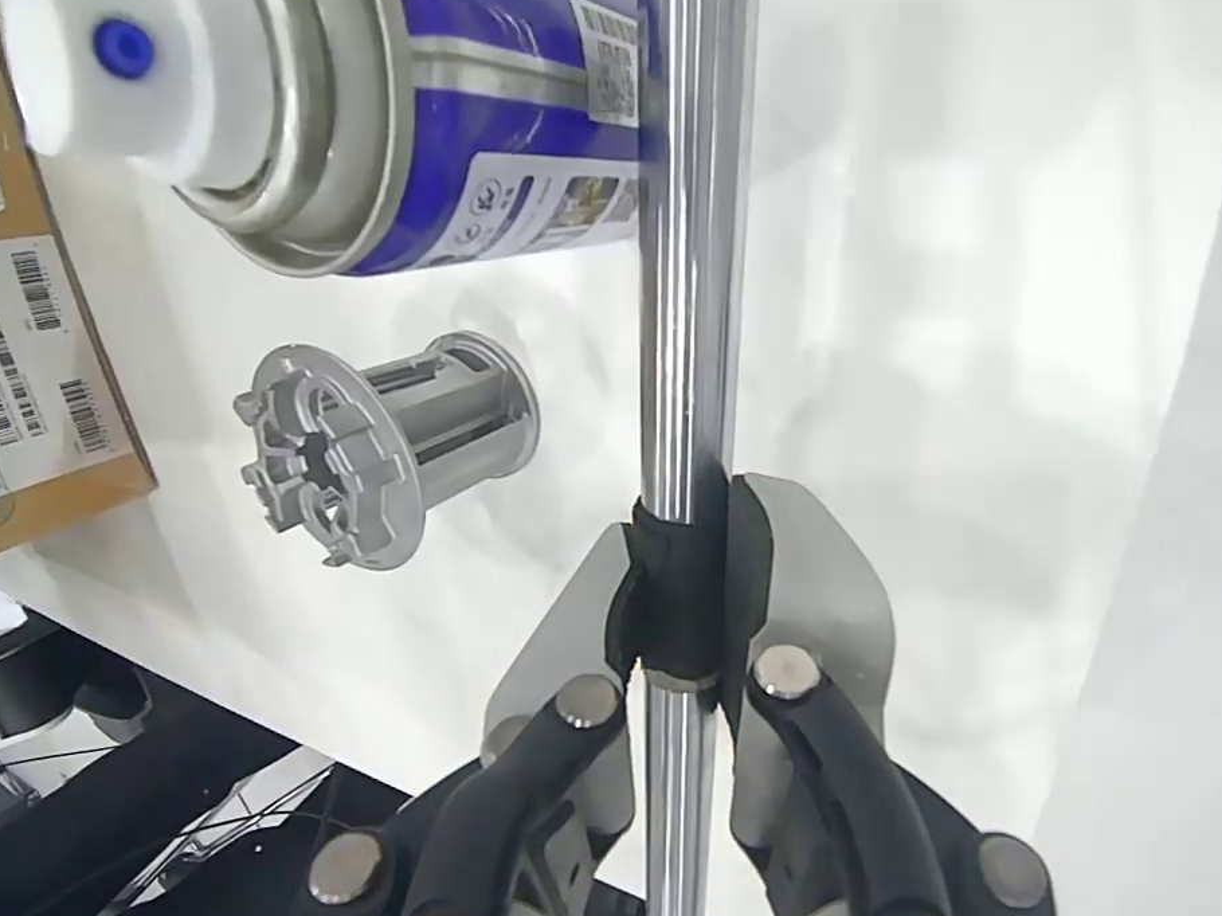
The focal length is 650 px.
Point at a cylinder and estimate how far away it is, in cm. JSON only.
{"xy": [388, 443], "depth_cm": 14.6}
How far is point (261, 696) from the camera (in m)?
0.37
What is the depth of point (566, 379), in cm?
18.2
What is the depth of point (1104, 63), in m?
0.10
